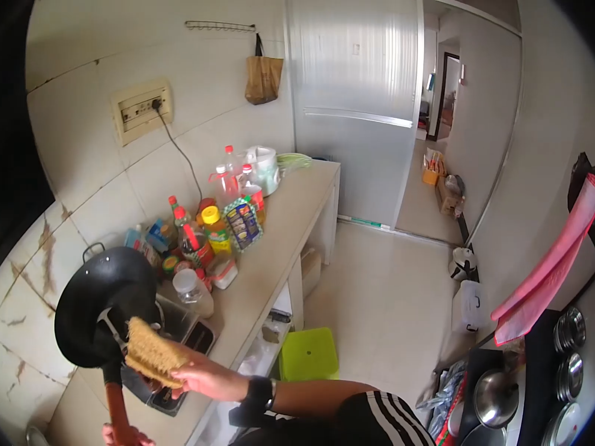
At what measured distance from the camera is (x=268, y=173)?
99.2 centimetres

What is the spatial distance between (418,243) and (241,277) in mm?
1616

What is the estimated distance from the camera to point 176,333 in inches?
18.85

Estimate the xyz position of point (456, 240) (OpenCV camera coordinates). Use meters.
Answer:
(1.461, 0.145, 1.730)

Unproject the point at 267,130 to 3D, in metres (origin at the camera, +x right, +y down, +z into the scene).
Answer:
(-0.195, -0.617, 1.425)

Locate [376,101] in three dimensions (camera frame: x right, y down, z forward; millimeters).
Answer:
(538, -824, 1331)

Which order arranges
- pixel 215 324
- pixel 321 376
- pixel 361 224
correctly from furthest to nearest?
pixel 361 224 → pixel 321 376 → pixel 215 324

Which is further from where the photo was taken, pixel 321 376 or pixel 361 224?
pixel 361 224

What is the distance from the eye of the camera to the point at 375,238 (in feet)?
6.221

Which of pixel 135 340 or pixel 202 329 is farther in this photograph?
pixel 202 329

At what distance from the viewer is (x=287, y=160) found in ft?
4.032

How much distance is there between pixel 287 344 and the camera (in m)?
0.964

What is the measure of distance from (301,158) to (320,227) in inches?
17.99

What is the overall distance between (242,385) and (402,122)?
5.394 ft

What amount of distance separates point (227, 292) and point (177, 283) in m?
0.191

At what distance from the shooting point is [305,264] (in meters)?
1.409

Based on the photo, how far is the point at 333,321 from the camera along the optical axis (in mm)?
1396

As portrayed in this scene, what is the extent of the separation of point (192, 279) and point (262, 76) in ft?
3.603

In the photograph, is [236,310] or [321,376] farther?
[321,376]

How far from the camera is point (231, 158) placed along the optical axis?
32.69 inches

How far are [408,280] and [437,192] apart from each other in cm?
133.1

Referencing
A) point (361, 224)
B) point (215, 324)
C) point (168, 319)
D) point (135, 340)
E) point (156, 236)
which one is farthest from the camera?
point (361, 224)

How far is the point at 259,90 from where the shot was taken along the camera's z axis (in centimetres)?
106.2
